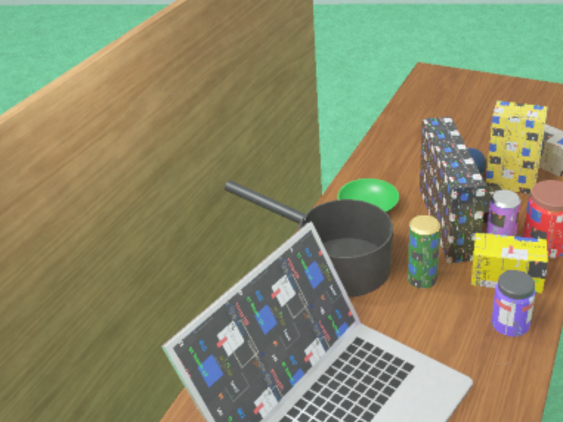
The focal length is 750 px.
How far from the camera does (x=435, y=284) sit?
1334mm

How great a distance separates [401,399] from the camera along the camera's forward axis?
1132 millimetres

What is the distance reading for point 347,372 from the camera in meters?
1.180

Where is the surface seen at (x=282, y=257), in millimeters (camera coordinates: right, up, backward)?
(3, -72, -1164)

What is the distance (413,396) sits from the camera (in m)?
1.134

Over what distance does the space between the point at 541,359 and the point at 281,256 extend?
452 mm

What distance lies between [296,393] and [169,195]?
0.641 m

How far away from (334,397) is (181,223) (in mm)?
703

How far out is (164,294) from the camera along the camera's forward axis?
1725 millimetres

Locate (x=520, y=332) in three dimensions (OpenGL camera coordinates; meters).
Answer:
(0.395, -0.202, -1.216)

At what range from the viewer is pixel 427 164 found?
1.466 meters

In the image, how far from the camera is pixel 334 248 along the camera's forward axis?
1.435m

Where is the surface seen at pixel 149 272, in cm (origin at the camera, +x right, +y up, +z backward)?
(-28.4, -13.3, -164.7)

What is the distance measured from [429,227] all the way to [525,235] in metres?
0.244

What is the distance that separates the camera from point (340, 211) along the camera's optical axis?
1.420 meters

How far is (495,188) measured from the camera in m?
1.514
